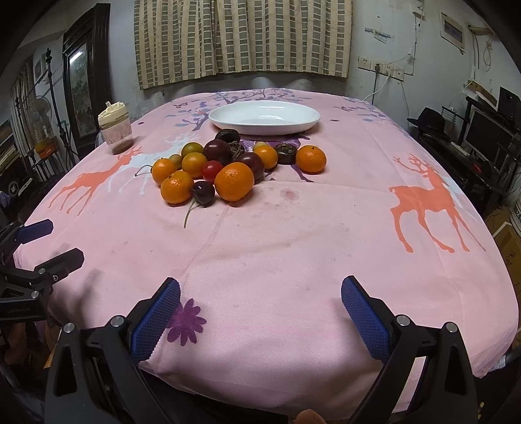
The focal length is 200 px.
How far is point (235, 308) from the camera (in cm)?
12.6
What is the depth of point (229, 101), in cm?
60.5
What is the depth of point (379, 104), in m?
0.996
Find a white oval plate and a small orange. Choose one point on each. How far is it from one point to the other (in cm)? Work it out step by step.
White oval plate: at (259, 116), depth ≈ 46.8 cm
Small orange: at (234, 181), depth ≈ 20.5 cm
Difference in the image plane ≈ 23.0 cm
Depth difference = 46.8 - 20.5 = 26.3 cm
Distance = sqrt(difference in the image plane^2 + depth difference^2) = sqrt(23.0^2 + 26.3^2) = 34.9 cm
